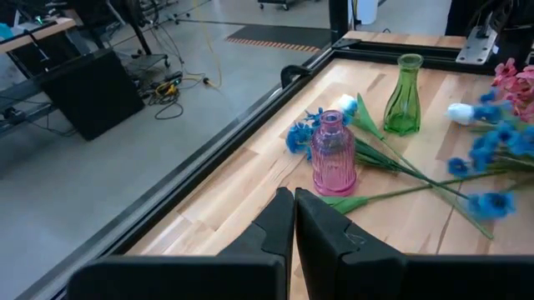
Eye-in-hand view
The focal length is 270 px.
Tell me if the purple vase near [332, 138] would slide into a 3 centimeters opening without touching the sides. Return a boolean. False
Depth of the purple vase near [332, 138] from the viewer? 34 centimeters
